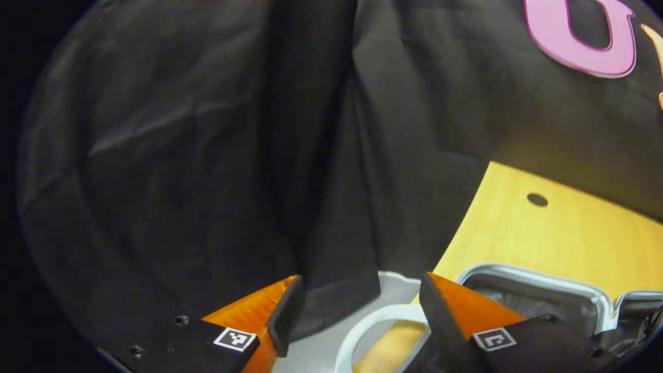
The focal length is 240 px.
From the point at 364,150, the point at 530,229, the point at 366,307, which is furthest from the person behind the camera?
the point at 366,307

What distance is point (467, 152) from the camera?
22.07 inches

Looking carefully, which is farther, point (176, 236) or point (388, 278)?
point (388, 278)

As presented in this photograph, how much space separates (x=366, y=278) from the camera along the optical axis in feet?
2.880

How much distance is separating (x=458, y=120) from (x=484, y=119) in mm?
71

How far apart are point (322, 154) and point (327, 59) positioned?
0.275 meters

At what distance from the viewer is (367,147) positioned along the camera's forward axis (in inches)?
27.14

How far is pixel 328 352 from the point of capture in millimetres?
718

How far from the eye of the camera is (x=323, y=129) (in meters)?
0.580

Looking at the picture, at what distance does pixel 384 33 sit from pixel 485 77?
11.28 inches

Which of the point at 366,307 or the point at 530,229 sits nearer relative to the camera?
the point at 530,229

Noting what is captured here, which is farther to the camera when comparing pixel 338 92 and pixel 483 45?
pixel 338 92

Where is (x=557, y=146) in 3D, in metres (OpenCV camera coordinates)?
(0.525, -0.109, 0.363)

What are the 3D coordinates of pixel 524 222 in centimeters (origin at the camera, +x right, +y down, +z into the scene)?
(34.6, 7.7, 32.3)

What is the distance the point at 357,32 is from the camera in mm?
506

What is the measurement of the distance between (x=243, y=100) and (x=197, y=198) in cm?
22.7

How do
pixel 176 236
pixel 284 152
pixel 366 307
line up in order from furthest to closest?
pixel 366 307
pixel 284 152
pixel 176 236

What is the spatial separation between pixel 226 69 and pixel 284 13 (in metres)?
0.188

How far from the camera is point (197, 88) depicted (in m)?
0.334

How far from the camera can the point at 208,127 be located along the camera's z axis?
0.379 metres

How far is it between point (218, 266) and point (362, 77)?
64.7 cm

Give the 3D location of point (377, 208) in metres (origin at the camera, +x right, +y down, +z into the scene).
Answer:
(0.154, 0.084, 0.793)

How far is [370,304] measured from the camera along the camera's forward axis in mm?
897
